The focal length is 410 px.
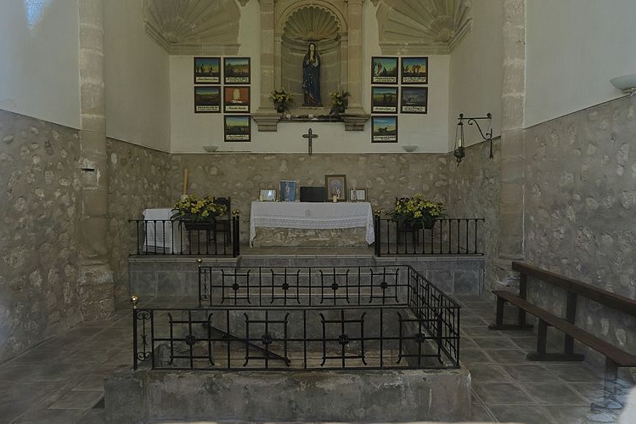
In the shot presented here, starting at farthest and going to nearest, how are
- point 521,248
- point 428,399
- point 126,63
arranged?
1. point 126,63
2. point 521,248
3. point 428,399

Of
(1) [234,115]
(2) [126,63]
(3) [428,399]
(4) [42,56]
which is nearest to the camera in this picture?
(3) [428,399]

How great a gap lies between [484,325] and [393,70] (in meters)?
6.06

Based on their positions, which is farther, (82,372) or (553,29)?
(553,29)

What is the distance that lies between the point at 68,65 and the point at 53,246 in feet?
7.19

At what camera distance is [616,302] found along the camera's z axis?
3.26 meters

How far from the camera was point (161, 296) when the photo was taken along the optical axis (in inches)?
245

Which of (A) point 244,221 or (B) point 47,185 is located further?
(A) point 244,221

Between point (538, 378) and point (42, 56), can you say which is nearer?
point (538, 378)

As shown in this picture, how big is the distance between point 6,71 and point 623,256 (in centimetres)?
583

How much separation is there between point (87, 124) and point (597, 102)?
569 centimetres

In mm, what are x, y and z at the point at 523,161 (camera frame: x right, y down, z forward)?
(2640, -655, 5326)

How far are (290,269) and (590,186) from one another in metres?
3.92

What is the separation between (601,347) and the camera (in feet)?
9.98

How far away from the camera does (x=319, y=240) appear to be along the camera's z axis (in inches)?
300

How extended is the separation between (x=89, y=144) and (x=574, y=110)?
18.4 feet

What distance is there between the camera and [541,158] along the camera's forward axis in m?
4.90

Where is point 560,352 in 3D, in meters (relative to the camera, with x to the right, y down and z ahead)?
(2.41, 1.40, 4.13)

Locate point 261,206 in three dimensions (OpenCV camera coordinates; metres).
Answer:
(-1.02, -0.11, 7.53)

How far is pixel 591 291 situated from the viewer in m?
3.62

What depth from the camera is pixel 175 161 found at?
9.02m

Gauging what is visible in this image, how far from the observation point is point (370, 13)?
354 inches

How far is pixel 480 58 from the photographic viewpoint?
6.82 m
